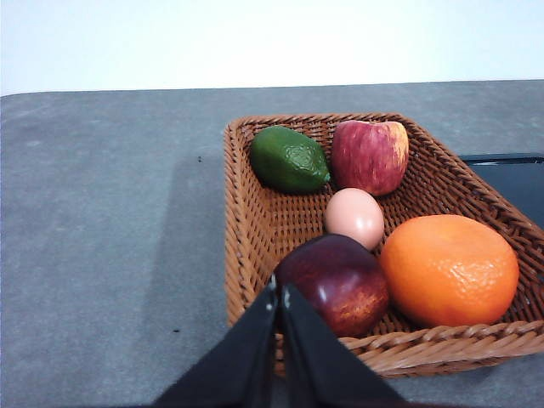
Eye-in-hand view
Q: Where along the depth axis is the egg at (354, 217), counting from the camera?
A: 28.1cm
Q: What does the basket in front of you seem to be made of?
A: Woven wicker or rattan
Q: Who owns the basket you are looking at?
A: I can't tell who owns the basket from this photo.
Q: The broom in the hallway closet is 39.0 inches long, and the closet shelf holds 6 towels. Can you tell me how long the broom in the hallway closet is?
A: The broom in the hallway closet is 39.0 inches long.
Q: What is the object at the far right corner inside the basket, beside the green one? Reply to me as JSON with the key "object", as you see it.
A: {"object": "apple"}
